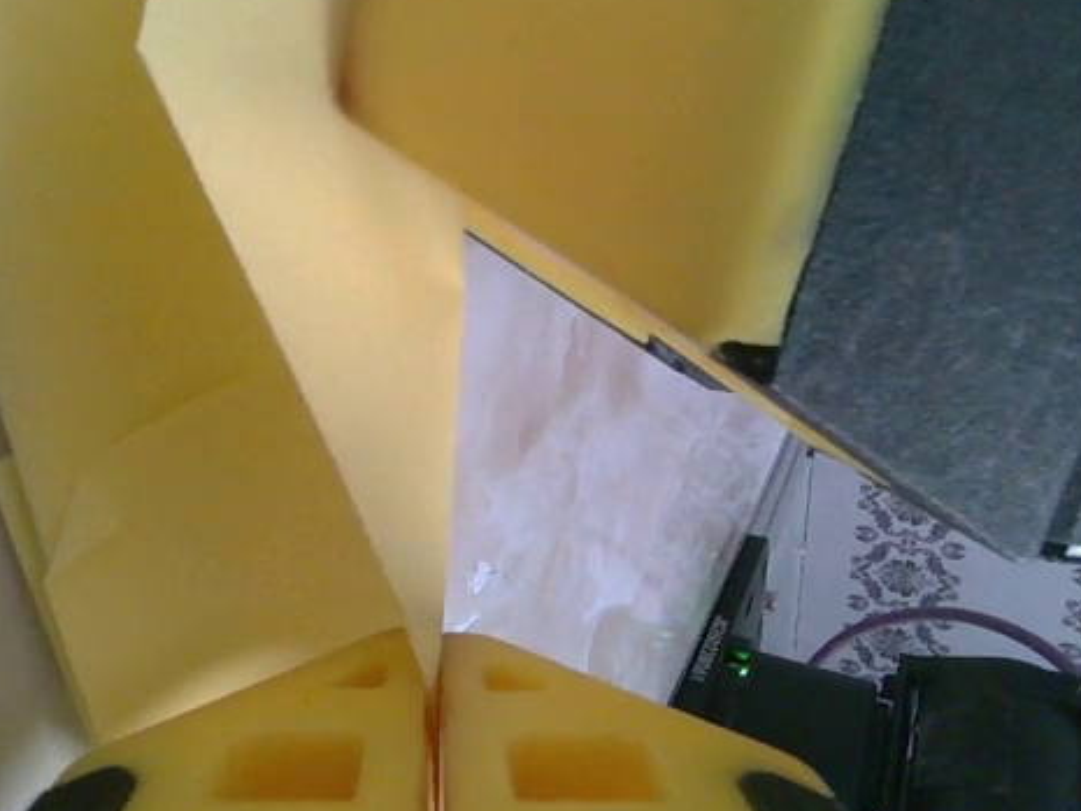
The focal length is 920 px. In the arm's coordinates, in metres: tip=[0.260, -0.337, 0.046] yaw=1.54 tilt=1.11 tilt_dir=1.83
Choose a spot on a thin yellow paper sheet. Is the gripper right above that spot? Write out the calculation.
Thin yellow paper sheet: at (198, 556)
Spot straight below the gripper: (320, 644)
Gap right in the image ≈ -0.010 m
Gap up in the image ≈ 0.013 m
Image right, in the arm's axes = (cos(yaw), sin(yaw)) = (cos(1.54), sin(1.54)) = (0.031, 1.000)
Image up, in the arm's axes = (-sin(yaw), cos(yaw)) = (-1.000, 0.031)
Move = gap right × image right + gap up × image up = -0.010 × (0.031, 1.000) + 0.013 × (-1.000, 0.031) = (-0.013, -0.010) m
New position = tip + move = (0.260, -0.337) + (-0.013, -0.010) = (0.247, -0.347) m
Distance to move = √((-0.013)² + (-0.010)²) = 0.016 m
Lined up (within 0.02 m)? 0.016 < 0.02, so yes
